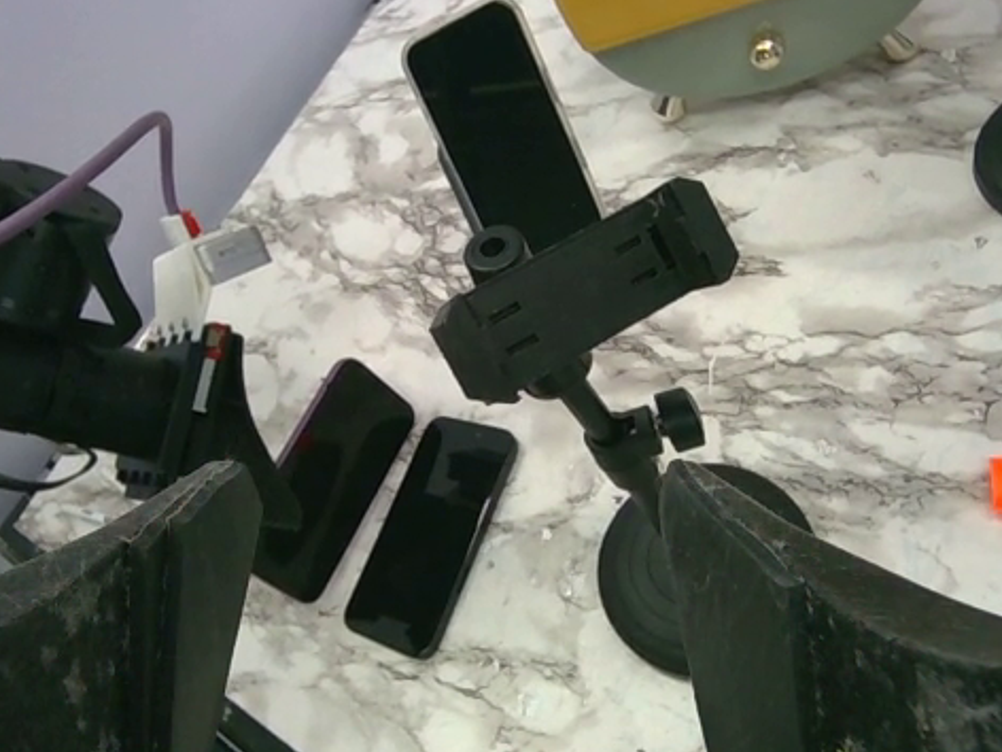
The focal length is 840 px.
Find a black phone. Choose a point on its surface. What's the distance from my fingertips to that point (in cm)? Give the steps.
Where the fingertips would meet: pixel (453, 485), depth ≈ 14.9 cm
Black phone: pixel (340, 453), depth ≈ 53.6 cm
Forward = object depth − fingertip depth = 53.6 − 14.9 = 38.7 cm
Right of the fingertips ≈ -8.8 cm
Down from the fingertips ≈ 3.0 cm
Distance = √(forward² + right² + down²) = √(38.7² + (-8.8)² + 3.0²) = 39.8 cm
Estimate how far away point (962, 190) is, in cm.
47.4
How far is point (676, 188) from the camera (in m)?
0.20
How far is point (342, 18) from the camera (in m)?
0.94
